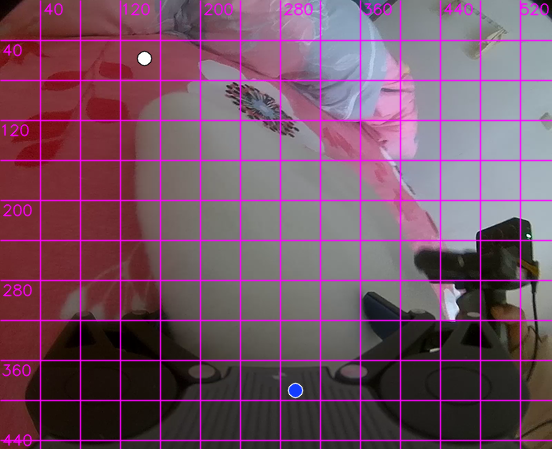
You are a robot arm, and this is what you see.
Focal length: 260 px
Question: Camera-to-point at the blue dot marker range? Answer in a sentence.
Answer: Seen from the camera, the point at the blue dot marker lies at a depth of 54 millimeters.

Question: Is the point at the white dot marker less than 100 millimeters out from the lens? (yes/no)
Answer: no

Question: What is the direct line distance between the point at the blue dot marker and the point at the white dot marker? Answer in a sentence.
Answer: Measured in 3D, the distance from the point at the blue dot marker to the point at the white dot marker is 383 millimeters.

